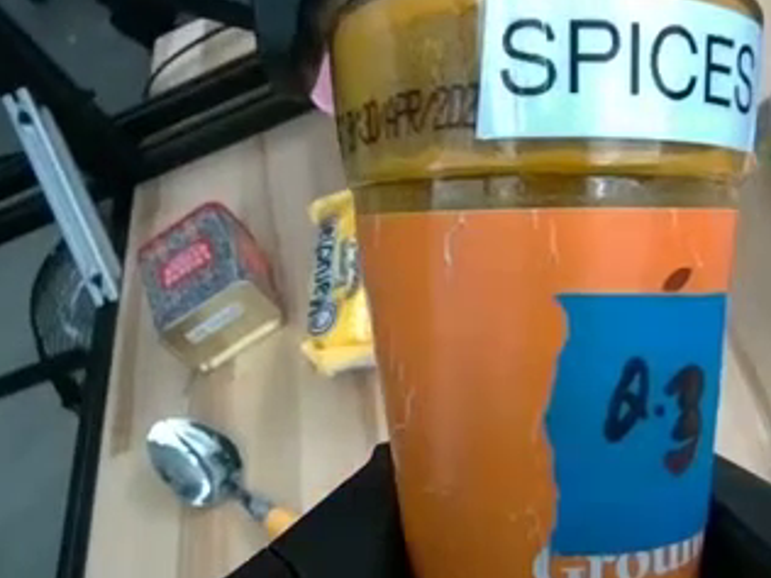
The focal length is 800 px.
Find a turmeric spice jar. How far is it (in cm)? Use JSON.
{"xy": [545, 54], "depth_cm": 6.6}
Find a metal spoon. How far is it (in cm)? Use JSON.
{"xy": [198, 462], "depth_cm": 42.7}
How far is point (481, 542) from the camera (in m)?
0.076
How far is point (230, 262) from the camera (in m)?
0.464
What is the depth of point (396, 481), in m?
0.088
